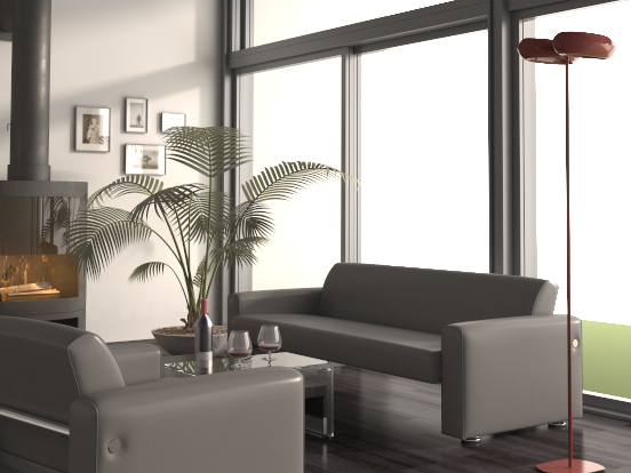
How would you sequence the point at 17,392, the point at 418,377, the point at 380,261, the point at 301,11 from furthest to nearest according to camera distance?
the point at 380,261 → the point at 301,11 → the point at 418,377 → the point at 17,392

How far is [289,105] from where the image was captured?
8922mm

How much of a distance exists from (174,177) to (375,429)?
3853 millimetres

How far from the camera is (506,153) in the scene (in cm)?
587

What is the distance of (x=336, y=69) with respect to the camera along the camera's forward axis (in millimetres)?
9207

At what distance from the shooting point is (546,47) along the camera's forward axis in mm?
4173

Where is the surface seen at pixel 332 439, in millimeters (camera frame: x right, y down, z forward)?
(77, 934, 4784)

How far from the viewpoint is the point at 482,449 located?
4600 mm

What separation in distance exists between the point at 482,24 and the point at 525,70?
49 centimetres

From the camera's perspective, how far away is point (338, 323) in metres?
5.73

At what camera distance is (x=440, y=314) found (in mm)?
5614

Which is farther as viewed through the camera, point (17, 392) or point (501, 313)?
point (501, 313)

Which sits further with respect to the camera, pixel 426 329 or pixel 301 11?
pixel 301 11

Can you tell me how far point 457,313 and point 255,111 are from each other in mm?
3763

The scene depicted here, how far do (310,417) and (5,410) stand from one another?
1905 millimetres

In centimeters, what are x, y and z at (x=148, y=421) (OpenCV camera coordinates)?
(-48, 53, 298)

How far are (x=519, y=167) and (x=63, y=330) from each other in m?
3.47

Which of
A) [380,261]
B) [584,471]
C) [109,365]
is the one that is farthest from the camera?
[380,261]

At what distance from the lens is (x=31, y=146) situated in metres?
6.91

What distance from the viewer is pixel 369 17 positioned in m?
9.42

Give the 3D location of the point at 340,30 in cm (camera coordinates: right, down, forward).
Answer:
(18, -148, 716)

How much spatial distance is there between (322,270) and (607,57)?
525 cm

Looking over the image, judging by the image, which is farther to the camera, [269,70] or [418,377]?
[269,70]
